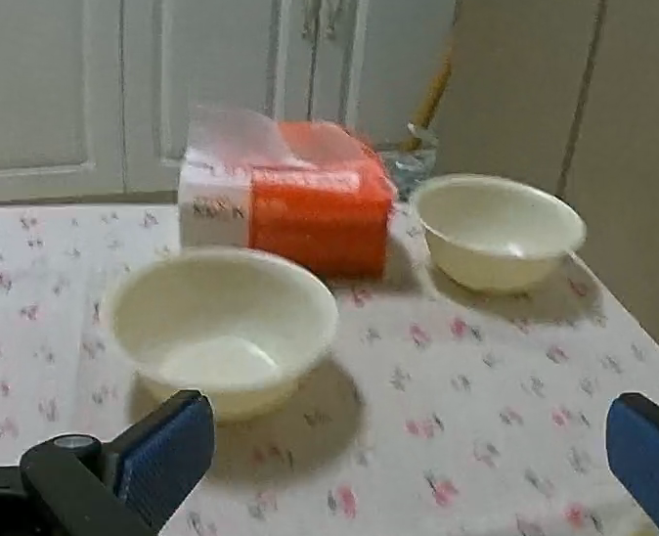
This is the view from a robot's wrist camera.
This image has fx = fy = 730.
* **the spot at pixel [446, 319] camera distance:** 16.0 inches
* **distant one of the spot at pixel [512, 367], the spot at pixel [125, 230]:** The spot at pixel [125, 230]
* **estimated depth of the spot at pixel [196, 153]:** 16.5 inches
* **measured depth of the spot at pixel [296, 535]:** 10.6 inches
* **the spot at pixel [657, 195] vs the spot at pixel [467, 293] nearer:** The spot at pixel [467, 293]
